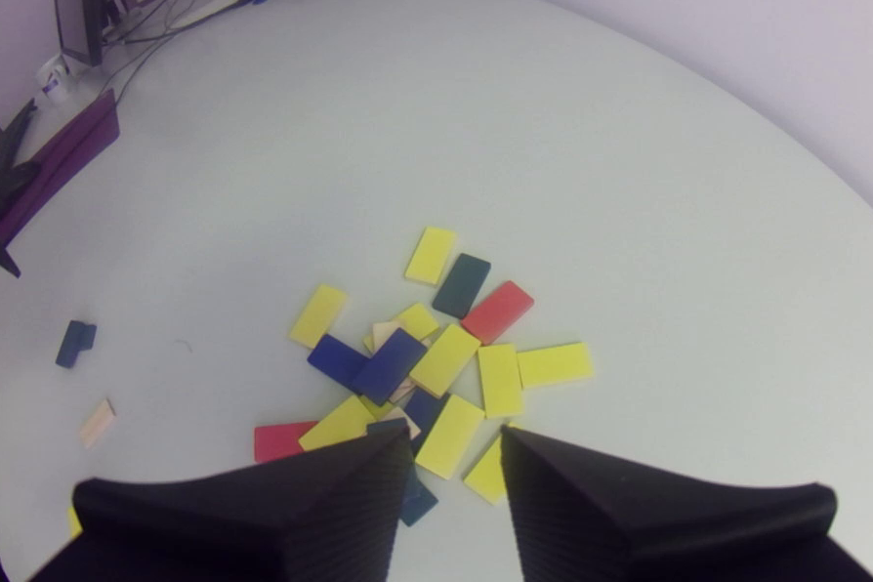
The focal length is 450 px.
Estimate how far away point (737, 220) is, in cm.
29.5
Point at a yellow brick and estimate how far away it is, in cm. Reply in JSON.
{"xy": [450, 436], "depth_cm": 22.8}
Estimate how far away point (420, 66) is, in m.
0.406
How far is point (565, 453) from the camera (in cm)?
9.1
